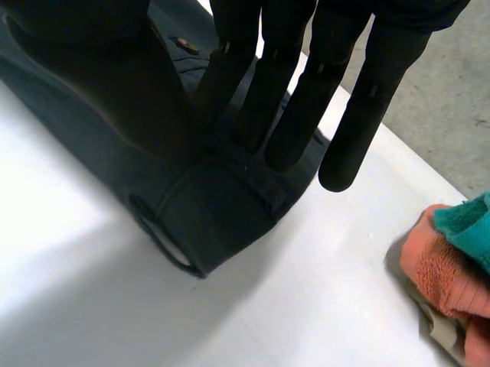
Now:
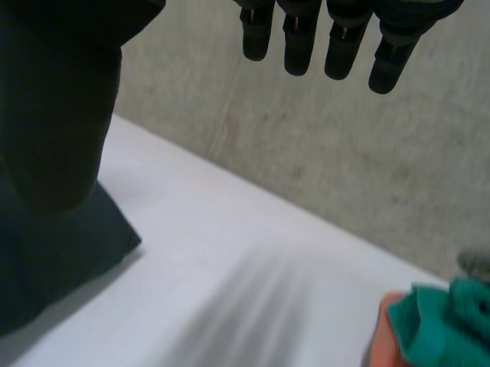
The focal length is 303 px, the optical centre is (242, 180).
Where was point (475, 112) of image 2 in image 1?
out of view
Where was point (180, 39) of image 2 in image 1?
out of view
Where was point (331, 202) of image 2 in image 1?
[402, 109]
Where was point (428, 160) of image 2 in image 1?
out of view
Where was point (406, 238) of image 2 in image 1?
[471, 168]
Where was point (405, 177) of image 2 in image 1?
out of view
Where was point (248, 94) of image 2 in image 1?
out of view
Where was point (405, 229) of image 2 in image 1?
[474, 158]
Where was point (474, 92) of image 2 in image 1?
out of view
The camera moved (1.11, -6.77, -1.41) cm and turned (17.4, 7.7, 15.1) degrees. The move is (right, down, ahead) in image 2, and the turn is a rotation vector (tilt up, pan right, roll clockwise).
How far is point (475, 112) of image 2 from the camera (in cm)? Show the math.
Same point in image 1: out of view, so can't triangulate
Estimated depth ~ 52.0 cm
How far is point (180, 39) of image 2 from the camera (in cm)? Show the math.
Same point in image 1: out of view, so can't triangulate
Estimated depth ~ 70.0 cm
